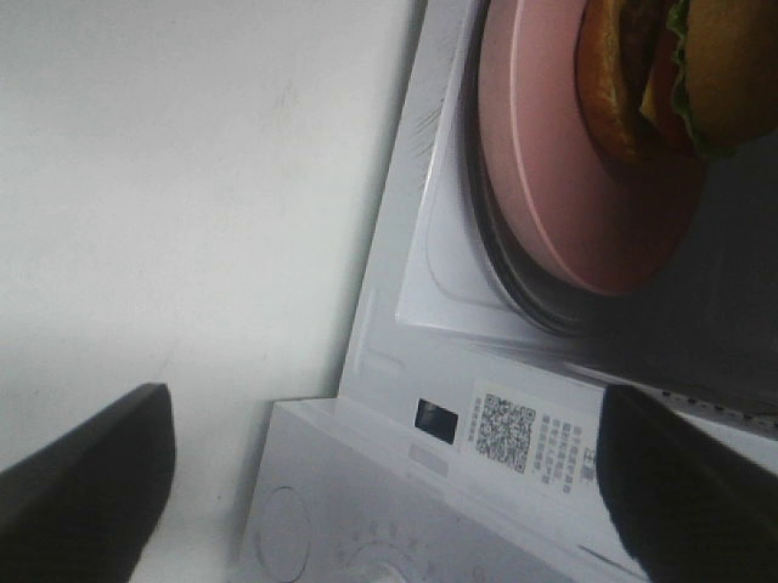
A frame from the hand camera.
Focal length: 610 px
With a barrier placed midway between the round button at (282, 537) and the burger at (676, 75), which side of it in the image, left or right, would the arm reach to grab the round button at (282, 537)?
Left

Which way in the image would the round button at (282, 537) need to slide to cover the burger at (676, 75), left or right?
Right

